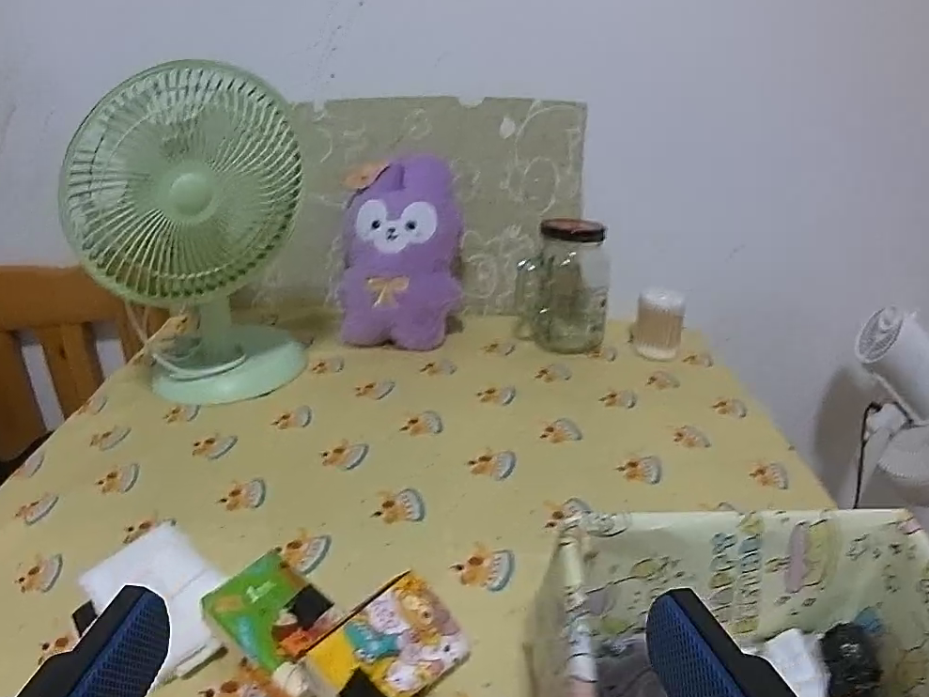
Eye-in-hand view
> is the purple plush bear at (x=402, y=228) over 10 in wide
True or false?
False.
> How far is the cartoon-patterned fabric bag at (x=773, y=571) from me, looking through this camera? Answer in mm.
Approx. 228 mm.
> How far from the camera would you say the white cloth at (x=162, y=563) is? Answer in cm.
Approx. 30.6 cm.
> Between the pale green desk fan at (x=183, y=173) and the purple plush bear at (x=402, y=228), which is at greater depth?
The purple plush bear.
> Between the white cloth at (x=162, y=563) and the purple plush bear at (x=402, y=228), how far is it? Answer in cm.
Approx. 43.8 cm.
